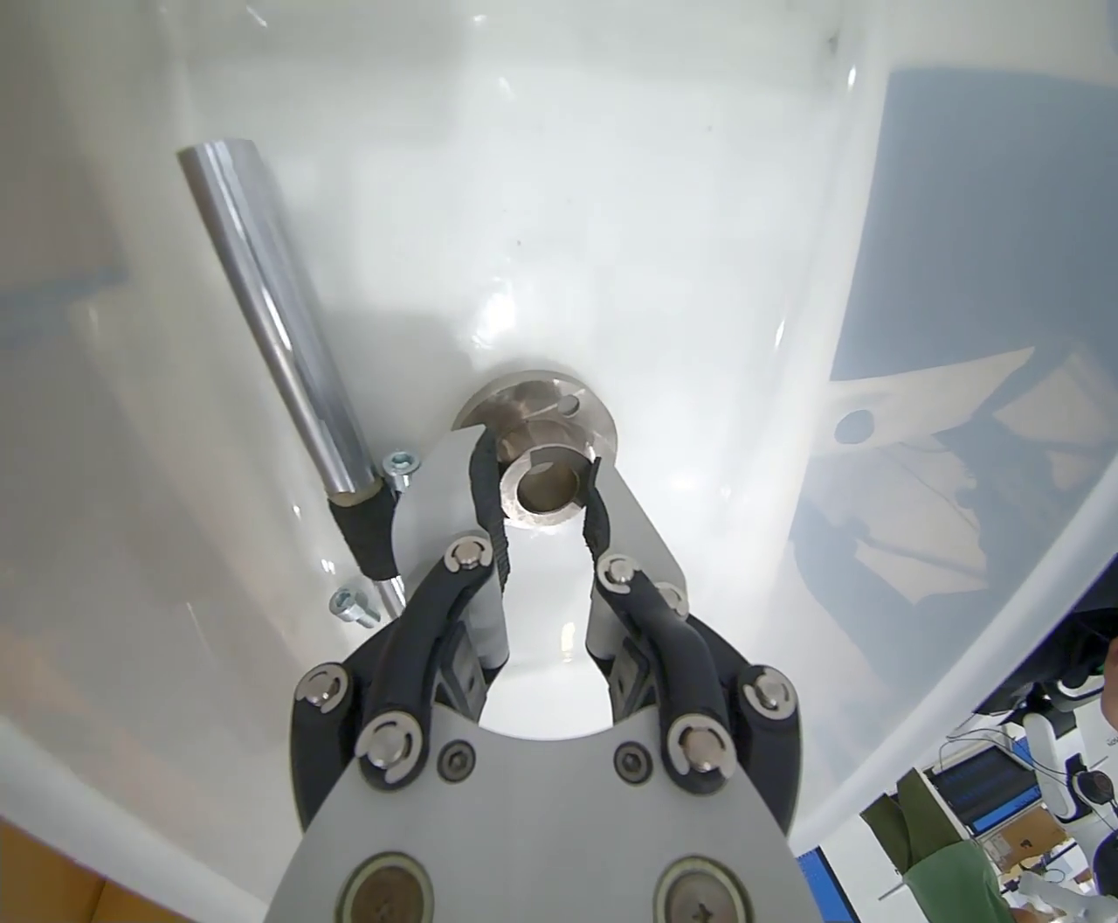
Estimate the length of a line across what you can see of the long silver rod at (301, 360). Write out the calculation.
Actual span ≈ 9.0 cm
Edge pixels: (213, 140), (354, 493)
Span in pixels = sqrt((354 - 213)^2 + (493 - 140)^2) = 380 px
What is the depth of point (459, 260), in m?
0.113
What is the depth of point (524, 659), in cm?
21.2
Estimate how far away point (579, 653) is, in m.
0.218
